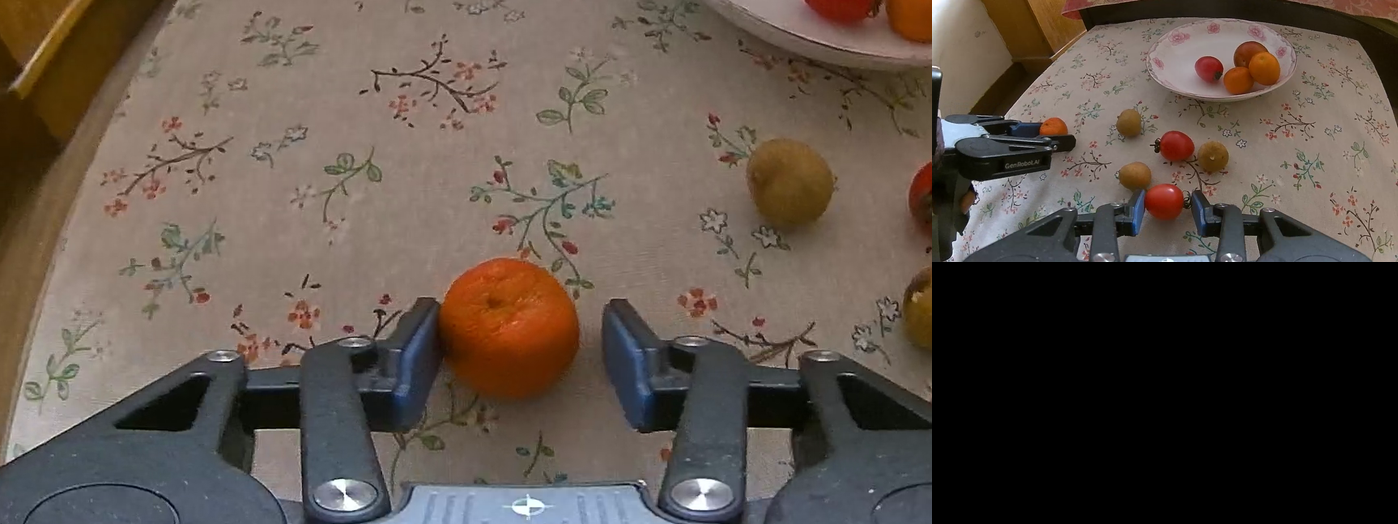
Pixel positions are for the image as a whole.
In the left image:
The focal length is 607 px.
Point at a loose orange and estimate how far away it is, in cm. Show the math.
Pixel: (510, 326)
Endpoints: (493, 259), (526, 398)
Apparent size = √((526 - 493)² + (398 - 259)²) = 143 px
Physical size ≈ 3.4 cm
Distance = focal length · physical size / apparent size = 607 · 3.4 / 143 = 14.4 cm
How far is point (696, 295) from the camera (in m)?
0.173
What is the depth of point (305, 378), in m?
0.092
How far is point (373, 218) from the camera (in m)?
0.196
